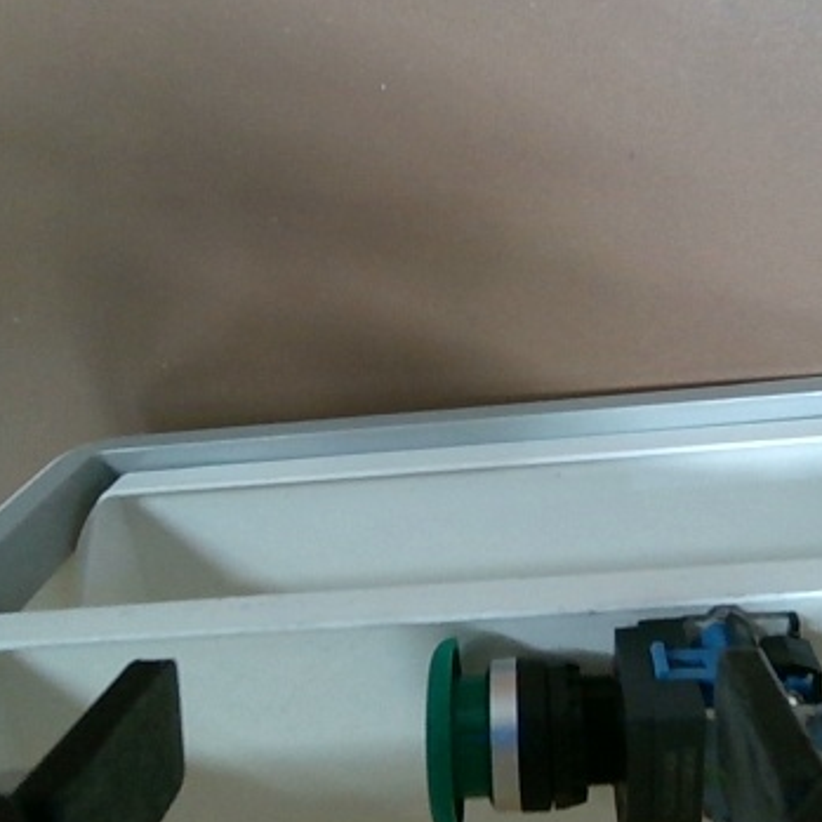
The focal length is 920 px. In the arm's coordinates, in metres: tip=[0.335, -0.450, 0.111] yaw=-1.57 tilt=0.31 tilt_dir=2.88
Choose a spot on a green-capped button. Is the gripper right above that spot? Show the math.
Green-capped button: at (528, 736)
Spot straight below the gripper: (454, 675)
Gap right in the picture ≈ 0.014 m
Gap up in the picture ≈ -0.013 m
Picture right, in the arm's axes = (cos(yaw), sin(yaw)) = (cos(-1.57), sin(-1.57)) = (0.001, -1.000)
Picture up, in the arm's axes = (-sin(yaw), cos(yaw)) = (1.000, 0.001)
Move = gap right × picture right + gap up × picture up = 0.014 × (0.001, -1.000) + (-0.013) × (1.000, 0.001) = (-0.013, -0.014) m
Goal = tip + move = (0.335, -0.450) + (-0.013, -0.014) = (0.322, -0.464) m
Distance to move = √((-0.013)² + (-0.014)²) = 0.019 m
Lined up (within 0.02 m)? 0.019 < 0.02, so yes
